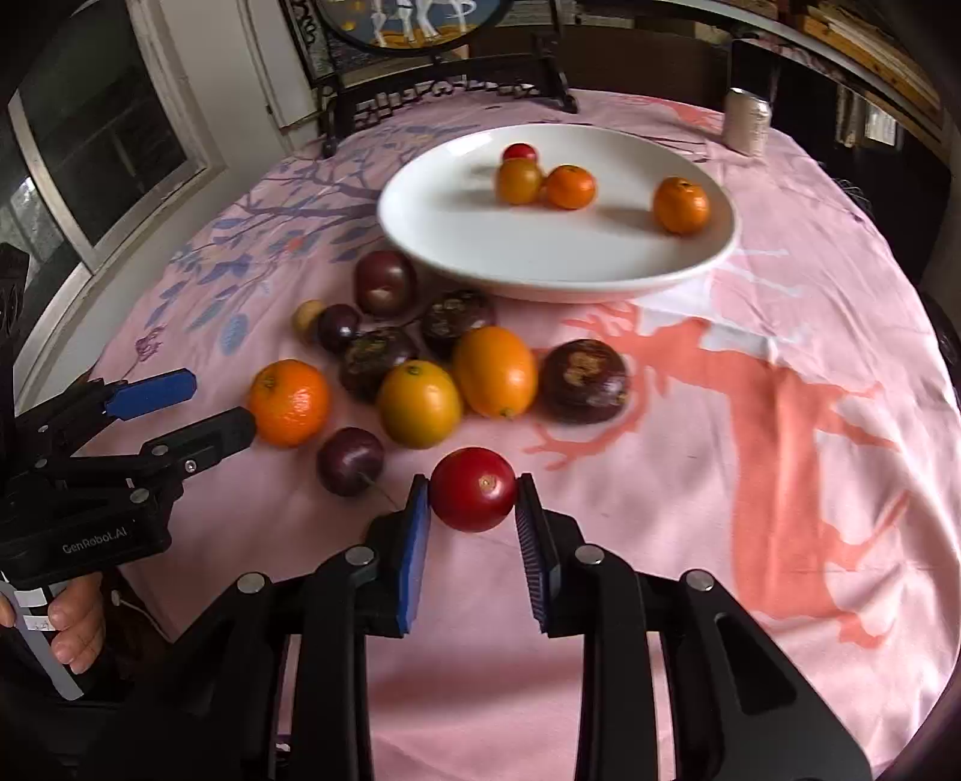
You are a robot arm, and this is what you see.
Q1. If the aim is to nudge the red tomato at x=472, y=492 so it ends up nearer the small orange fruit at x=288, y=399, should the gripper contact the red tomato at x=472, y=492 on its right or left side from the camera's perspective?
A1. right

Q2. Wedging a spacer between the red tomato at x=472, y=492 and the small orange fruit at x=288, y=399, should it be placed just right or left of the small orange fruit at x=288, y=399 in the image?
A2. right

